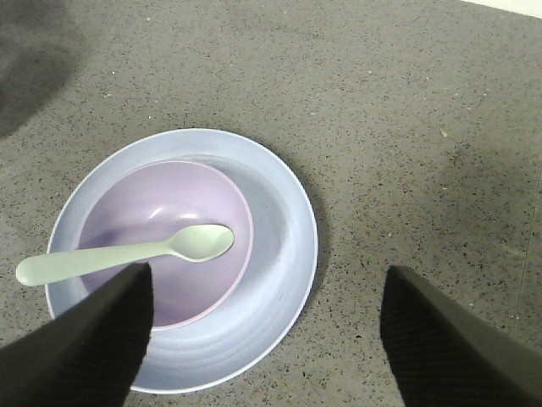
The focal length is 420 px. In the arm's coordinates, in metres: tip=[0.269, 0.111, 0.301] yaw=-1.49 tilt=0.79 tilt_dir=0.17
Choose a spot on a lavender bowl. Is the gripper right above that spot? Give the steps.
Lavender bowl: at (164, 197)
Going straight down, the gripper lands at: (290, 346)
Error right in the image: about -0.110 m
Error up in the image: about 0.120 m
Image right, in the arm's axes = (cos(yaw), sin(yaw)) = (cos(-1.49), sin(-1.49)) = (0.081, -0.997)
Image up, in the arm's axes = (-sin(yaw), cos(yaw)) = (0.997, 0.081)
Move = error right * image right + error up * image up = -0.110 * (0.081, -0.997) + 0.120 * (0.997, 0.081) = (0.111, 0.119) m
Target = tip + move = (0.269, 0.111) + (0.111, 0.119) = (0.380, 0.230) m
Length of the move = sqrt(0.111^2 + 0.119^2) = 0.163 m
Lined up (within 0.02 m)? 0.163 >= 0.02, so no
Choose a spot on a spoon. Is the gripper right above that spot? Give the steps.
Spoon: at (196, 243)
Going straight down, the gripper lands at: (290, 346)
Error right in the image: about -0.076 m
Error up in the image: about 0.077 m
Image right, in the arm's axes = (cos(yaw), sin(yaw)) = (cos(-1.49), sin(-1.49)) = (0.081, -0.997)
Image up, in the arm's axes = (-sin(yaw), cos(yaw)) = (0.997, 0.081)
Move = error right * image right + error up * image up = -0.076 * (0.081, -0.997) + 0.077 * (0.997, 0.081) = (0.071, 0.082) m
Target = tip + move = (0.269, 0.111) + (0.071, 0.082) = (0.340, 0.193) m
Length of the move = sqrt(0.071^2 + 0.082^2) = 0.108 m
Lined up (within 0.02 m)? 0.108 >= 0.02, so no
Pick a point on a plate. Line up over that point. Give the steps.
Plate: at (192, 356)
Going straight down, the gripper lands at: (290, 346)
Error right in the image: about -0.075 m
Error up in the image: about -0.008 m
Image right, in the arm's axes = (cos(yaw), sin(yaw)) = (cos(-1.49), sin(-1.49)) = (0.081, -0.997)
Image up, in the arm's axes = (-sin(yaw), cos(yaw)) = (0.997, 0.081)
Move = error right * image right + error up * image up = -0.075 * (0.081, -0.997) + (-0.008) * (0.997, 0.081) = (-0.014, 0.074) m
Target = tip + move = (0.269, 0.111) + (-0.014, 0.074) = (0.255, 0.185) m
Length of the move = sqrt((-0.014)^2 + 0.074^2) = 0.075 m
Already lined up (within 0.02 m)? 0.075 >= 0.02, so no
